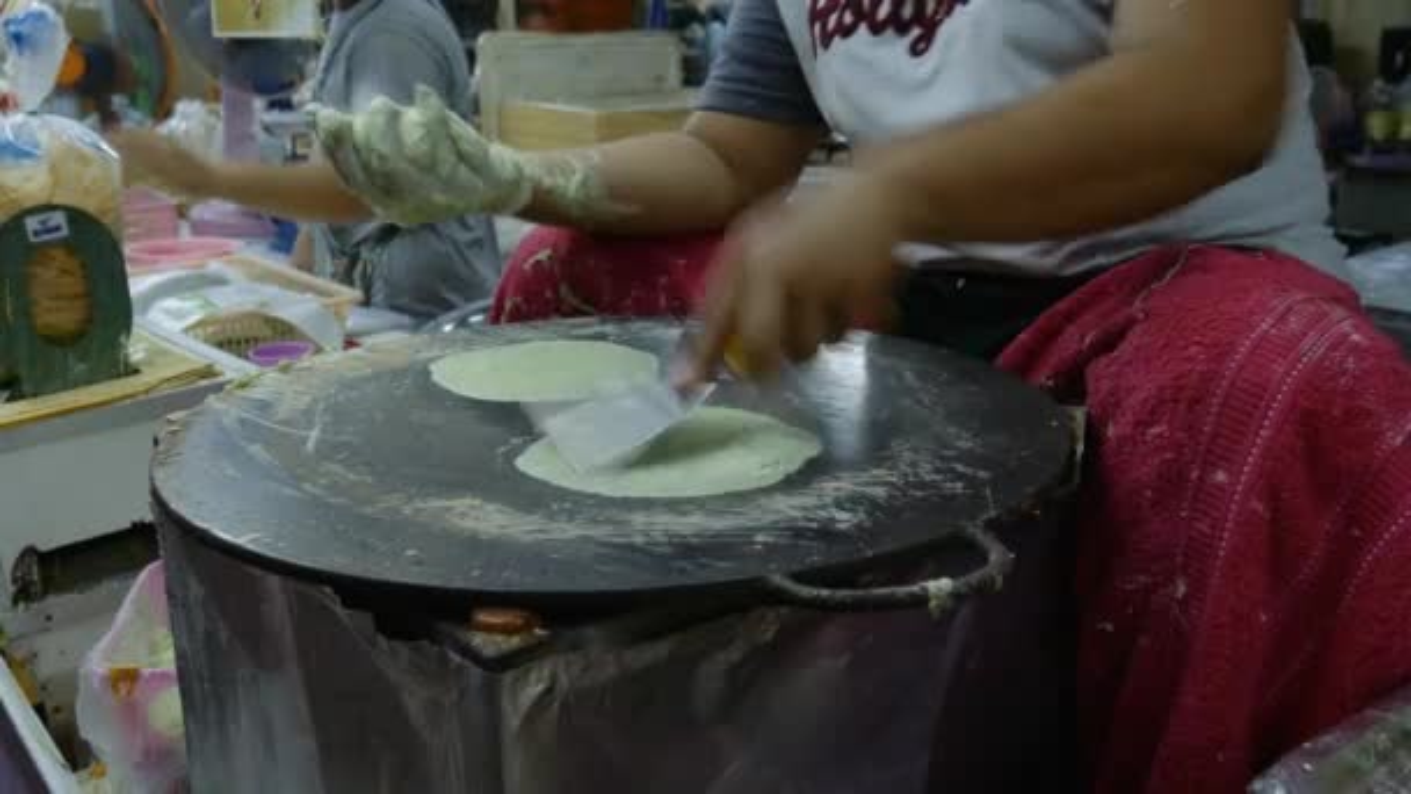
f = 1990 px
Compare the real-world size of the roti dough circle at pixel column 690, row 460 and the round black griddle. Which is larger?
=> The larger object between the roti dough circle at pixel column 690, row 460 and the round black griddle turns out to be the round black griddle.
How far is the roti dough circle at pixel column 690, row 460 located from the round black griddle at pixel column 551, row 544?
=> The estimated distance from the round black griddle at pixel column 551, row 544 to the roti dough circle at pixel column 690, row 460 is 0.153m.
